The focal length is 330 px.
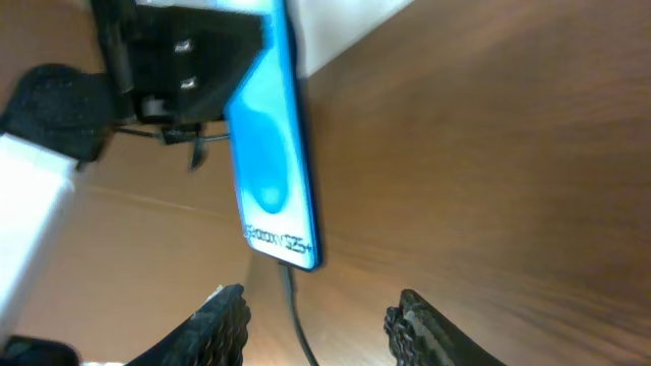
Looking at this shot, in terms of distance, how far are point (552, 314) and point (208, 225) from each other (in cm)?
74.9

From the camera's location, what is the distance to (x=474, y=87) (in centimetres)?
36.9

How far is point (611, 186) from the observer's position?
23.1cm

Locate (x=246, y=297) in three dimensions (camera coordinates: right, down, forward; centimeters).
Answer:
(-20.2, 30.9, 87.9)

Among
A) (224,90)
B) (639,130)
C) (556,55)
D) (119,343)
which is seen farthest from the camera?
(119,343)

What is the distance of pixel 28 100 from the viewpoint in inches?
9.14

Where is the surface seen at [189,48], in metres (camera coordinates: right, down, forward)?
(-0.077, -0.078, 0.190)

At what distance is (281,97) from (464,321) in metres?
0.27

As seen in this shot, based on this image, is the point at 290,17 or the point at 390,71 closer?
the point at 290,17

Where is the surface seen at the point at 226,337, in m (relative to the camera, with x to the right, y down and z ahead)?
(-0.023, 0.038, 0.080)

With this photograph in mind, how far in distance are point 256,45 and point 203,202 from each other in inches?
28.78

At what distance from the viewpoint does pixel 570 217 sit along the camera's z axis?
9.82 inches

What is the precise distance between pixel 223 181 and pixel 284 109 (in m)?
0.73

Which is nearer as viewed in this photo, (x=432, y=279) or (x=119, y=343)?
(x=432, y=279)

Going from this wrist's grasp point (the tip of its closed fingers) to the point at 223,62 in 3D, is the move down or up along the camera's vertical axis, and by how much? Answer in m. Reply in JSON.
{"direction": "up", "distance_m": 0.098}

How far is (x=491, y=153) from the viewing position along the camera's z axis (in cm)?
32.6

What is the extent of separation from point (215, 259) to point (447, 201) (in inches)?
26.05

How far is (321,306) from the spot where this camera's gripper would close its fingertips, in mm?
469

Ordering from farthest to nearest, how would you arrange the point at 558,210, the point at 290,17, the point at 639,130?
1. the point at 558,210
2. the point at 639,130
3. the point at 290,17

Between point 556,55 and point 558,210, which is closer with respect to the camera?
point 558,210

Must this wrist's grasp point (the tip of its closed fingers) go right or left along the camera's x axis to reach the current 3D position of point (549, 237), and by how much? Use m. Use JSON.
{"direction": "right", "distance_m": 0.179}

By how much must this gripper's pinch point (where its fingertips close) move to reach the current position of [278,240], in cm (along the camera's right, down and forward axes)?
(-2.4, -0.2, 8.8)

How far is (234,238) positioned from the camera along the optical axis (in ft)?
2.84

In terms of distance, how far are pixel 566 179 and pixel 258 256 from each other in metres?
0.74

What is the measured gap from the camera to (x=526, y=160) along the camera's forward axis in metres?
0.29

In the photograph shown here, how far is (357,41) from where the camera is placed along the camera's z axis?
0.68m

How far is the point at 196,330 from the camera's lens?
6.6cm
